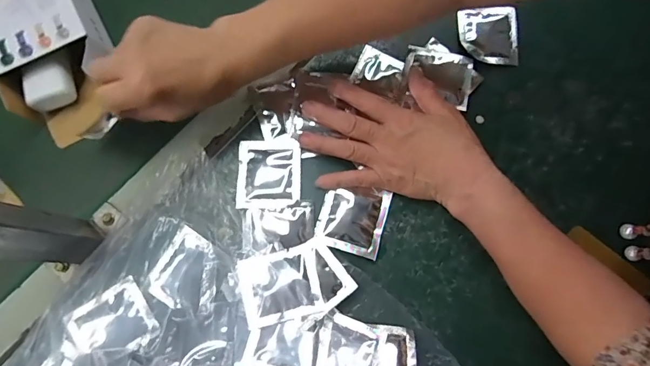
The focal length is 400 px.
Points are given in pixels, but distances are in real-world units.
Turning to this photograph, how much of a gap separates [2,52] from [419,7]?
395 millimetres

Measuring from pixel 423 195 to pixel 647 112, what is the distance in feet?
0.853

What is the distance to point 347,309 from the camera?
14.79 inches

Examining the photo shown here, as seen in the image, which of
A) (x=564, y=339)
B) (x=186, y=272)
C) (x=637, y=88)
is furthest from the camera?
(x=637, y=88)

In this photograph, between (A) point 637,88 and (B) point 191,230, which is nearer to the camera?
(B) point 191,230

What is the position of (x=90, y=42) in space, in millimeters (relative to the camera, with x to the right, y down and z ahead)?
(-232, -140, 398)

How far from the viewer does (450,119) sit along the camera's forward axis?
1.223ft

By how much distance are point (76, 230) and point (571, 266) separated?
42.2cm

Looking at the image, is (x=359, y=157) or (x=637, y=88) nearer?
(x=359, y=157)

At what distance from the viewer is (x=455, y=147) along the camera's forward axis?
14.06 inches

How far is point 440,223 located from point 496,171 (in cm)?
7.8

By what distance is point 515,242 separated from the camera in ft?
1.110

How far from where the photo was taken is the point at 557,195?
15.76 inches

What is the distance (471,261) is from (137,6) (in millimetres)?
527

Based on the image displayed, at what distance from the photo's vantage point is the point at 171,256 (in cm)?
38.1

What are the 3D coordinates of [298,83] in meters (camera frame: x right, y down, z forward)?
(-0.028, -0.104, 0.422)

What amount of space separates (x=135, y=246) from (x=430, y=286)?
0.286m

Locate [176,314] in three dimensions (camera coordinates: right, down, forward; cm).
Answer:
(-13.7, 12.1, 36.9)

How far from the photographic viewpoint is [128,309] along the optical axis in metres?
0.376

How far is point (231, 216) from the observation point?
1.296 ft

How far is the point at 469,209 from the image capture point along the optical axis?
1.169 ft

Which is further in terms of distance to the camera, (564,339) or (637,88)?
(637,88)

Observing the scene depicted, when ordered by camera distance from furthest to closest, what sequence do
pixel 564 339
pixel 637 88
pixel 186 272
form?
pixel 637 88 → pixel 186 272 → pixel 564 339
